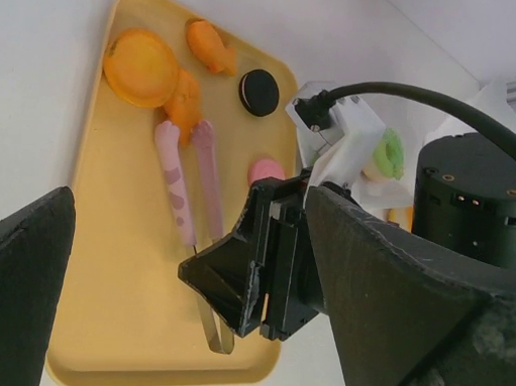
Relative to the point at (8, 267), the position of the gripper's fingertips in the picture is higher.
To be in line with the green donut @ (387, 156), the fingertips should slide 23.1 centimetres right.
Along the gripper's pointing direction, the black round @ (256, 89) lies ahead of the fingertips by 23.3 centimetres.
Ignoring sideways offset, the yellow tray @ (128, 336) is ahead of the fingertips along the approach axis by 1.3 centimetres.
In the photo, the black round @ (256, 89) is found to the right of the gripper.
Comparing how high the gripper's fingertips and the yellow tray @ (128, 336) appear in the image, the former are higher.
